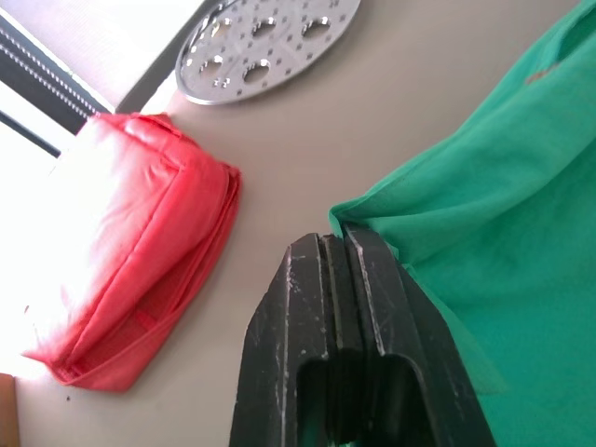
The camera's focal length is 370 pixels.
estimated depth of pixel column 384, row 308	61mm
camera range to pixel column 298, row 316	60mm
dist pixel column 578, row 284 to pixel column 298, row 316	97mm
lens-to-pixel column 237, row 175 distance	273mm
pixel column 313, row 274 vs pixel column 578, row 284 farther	Pixel column 578, row 284
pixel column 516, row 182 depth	102mm
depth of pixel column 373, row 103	263mm
